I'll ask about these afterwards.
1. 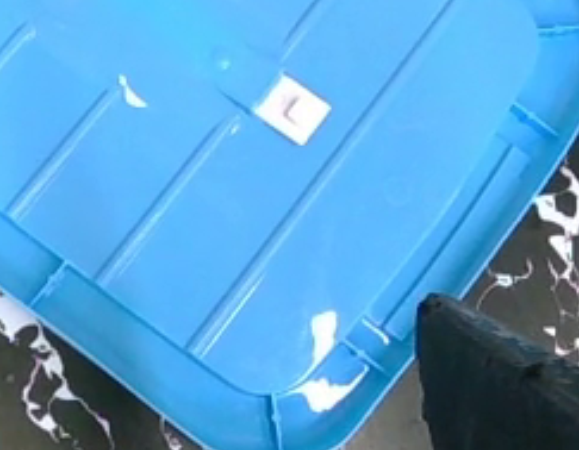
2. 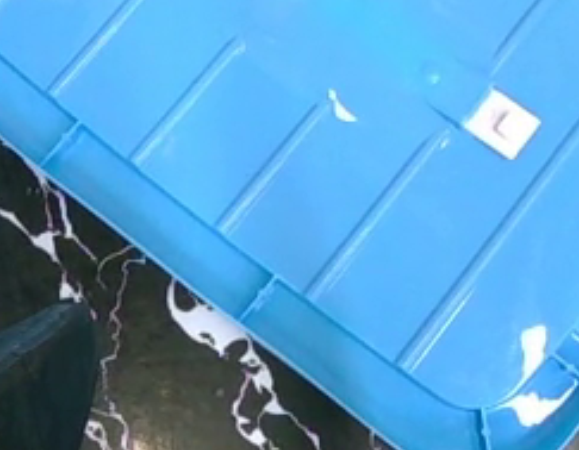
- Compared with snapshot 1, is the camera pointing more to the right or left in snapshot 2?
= left
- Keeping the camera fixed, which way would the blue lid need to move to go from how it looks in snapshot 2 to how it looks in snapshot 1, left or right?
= left
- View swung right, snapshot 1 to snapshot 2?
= no
